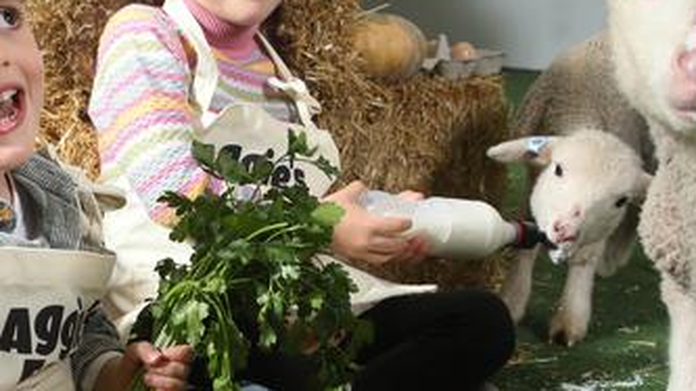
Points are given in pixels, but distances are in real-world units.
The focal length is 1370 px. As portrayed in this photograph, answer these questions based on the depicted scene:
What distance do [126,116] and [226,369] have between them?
714mm

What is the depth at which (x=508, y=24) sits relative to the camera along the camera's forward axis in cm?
730

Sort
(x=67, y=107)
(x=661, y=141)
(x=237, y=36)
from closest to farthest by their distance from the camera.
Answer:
(x=661, y=141) < (x=237, y=36) < (x=67, y=107)

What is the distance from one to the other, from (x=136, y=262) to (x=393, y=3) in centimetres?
538

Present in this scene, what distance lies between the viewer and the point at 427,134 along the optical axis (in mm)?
3846

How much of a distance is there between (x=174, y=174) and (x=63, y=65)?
98 cm

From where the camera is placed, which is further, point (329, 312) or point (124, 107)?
point (124, 107)

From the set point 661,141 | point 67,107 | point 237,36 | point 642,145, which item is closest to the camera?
point 661,141

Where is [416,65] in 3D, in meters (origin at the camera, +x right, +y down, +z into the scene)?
(0.20, -0.37, 3.92)

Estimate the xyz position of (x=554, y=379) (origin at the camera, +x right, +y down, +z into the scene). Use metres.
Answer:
(0.50, 0.45, 3.37)

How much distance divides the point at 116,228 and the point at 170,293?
57 centimetres

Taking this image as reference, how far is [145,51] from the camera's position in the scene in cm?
245

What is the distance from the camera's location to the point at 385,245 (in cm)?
225

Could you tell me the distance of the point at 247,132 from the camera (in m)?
2.52

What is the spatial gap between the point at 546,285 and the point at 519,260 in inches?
16.3

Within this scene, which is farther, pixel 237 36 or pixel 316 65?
pixel 316 65

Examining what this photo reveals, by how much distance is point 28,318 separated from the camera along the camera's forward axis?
179cm

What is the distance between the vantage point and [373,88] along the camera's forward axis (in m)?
3.62

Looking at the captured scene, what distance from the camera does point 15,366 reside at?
1803 mm

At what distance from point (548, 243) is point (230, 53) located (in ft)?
3.75

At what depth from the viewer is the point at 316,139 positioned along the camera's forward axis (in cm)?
266

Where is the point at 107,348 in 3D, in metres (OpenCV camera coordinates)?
(-0.36, 0.23, 2.04)
